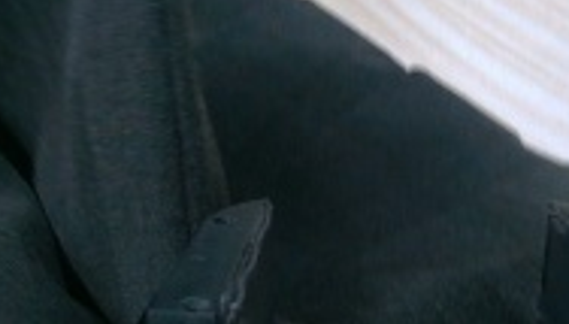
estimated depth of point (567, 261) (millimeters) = 89
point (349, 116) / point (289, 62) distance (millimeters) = 35
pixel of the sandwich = no sandwich in view
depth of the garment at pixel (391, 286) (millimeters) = 192
